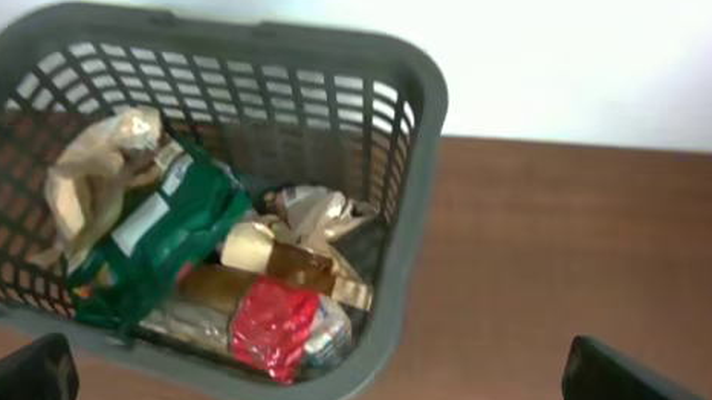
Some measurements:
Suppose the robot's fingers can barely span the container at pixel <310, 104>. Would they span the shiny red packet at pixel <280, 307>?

Yes

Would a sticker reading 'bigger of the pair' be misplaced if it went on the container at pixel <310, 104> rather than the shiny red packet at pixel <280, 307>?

No

